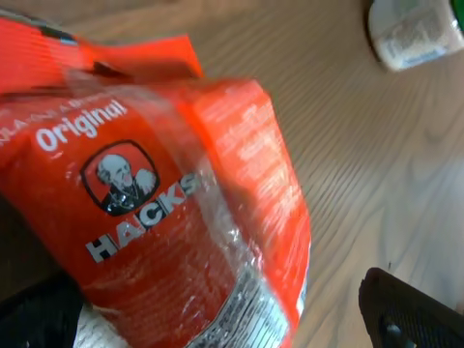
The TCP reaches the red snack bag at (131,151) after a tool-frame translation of 0.9 inches to the left, 1.6 inches up and 0.3 inches forward.
